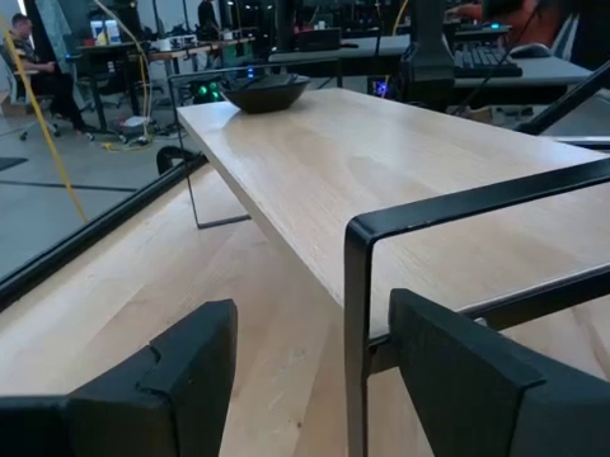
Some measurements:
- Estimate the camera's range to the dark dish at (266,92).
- 0.38 m
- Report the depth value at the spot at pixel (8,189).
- 2.99 m
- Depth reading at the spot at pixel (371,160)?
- 0.27 m
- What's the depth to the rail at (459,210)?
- 0.11 m
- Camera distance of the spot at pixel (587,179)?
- 0.12 m
